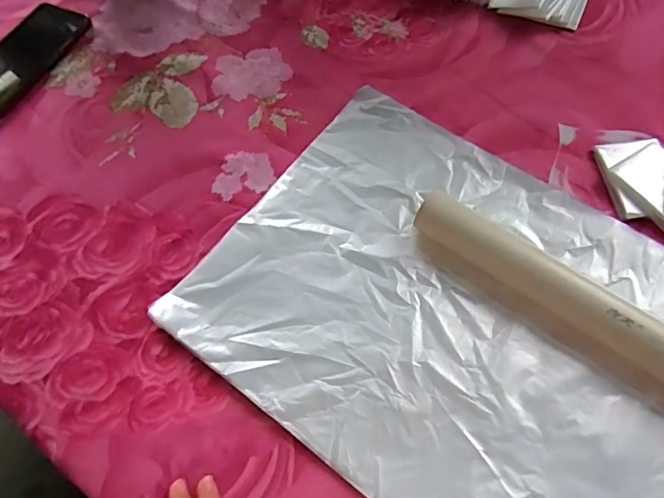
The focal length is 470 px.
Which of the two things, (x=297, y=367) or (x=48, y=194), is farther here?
(x=48, y=194)

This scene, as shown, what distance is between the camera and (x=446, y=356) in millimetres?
376

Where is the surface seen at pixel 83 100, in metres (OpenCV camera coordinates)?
(-0.265, -0.159, 0.528)

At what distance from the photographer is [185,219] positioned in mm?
459

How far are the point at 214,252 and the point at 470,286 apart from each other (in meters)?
0.230

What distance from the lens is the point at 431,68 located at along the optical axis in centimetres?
50.6

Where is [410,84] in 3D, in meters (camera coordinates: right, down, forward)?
(0.085, -0.176, 0.497)

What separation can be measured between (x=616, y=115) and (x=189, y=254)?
443 mm

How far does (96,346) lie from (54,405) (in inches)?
2.08

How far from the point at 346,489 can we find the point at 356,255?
0.185 metres

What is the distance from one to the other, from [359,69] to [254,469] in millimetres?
402

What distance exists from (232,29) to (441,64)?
24.4 cm

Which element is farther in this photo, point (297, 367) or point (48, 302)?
point (48, 302)

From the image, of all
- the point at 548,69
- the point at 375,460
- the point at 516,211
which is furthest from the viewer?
the point at 548,69

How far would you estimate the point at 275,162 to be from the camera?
0.476 meters

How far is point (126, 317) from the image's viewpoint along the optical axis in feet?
1.399

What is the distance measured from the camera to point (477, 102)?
1.583ft

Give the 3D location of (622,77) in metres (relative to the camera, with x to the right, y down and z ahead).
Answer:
(0.307, -0.180, 0.472)

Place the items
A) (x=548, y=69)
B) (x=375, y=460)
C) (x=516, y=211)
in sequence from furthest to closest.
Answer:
1. (x=548, y=69)
2. (x=516, y=211)
3. (x=375, y=460)

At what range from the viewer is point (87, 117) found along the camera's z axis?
0.517m

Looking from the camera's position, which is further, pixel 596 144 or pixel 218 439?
pixel 596 144

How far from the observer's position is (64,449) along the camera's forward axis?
395 mm

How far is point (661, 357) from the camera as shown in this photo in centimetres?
32.8
